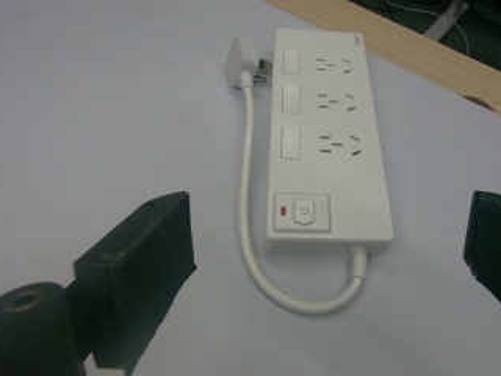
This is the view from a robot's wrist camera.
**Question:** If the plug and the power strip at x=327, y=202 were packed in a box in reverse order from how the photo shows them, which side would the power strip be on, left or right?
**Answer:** left

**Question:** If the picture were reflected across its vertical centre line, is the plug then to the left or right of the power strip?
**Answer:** right

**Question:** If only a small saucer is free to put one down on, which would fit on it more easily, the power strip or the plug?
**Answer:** the plug

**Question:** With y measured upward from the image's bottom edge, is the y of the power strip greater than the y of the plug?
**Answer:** no

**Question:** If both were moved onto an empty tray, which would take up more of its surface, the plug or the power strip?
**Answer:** the power strip

